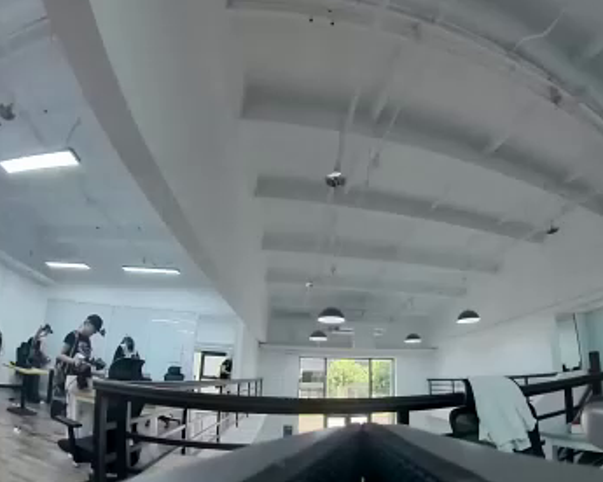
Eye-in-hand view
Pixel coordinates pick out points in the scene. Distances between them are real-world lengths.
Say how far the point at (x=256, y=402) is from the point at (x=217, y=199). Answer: Roughly 2.00 meters.
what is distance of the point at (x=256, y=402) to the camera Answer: About 1.05 meters.
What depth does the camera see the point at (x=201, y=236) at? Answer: Depth: 2.33 meters.
